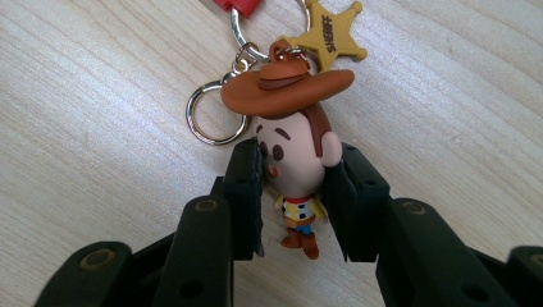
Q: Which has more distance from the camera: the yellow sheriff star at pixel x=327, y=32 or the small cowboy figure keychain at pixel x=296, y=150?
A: yellow sheriff star
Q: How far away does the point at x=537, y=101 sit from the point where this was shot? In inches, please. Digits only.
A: 4.3
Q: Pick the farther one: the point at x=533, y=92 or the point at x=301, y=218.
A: point at x=533, y=92
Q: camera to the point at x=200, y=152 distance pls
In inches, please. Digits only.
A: 4.3
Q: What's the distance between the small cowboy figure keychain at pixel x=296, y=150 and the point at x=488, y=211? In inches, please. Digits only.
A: 3.8
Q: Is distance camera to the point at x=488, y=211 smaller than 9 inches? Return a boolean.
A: true
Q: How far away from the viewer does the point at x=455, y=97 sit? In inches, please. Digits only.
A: 4.2
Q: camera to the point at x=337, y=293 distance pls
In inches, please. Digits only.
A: 4.7
